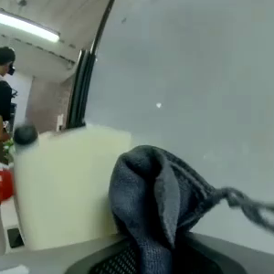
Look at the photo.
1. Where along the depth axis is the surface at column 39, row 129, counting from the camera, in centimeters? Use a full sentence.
From the lens, the surface at column 39, row 129 is about 343.5 centimeters away.
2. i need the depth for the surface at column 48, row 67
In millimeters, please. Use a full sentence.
The surface at column 48, row 67 is at a depth of 2573 millimeters.
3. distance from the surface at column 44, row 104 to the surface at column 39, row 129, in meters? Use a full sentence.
The direct distance between the surface at column 44, row 104 and the surface at column 39, row 129 works out to 0.644 meters.
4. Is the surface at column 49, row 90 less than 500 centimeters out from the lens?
yes
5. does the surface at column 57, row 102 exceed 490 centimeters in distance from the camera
no
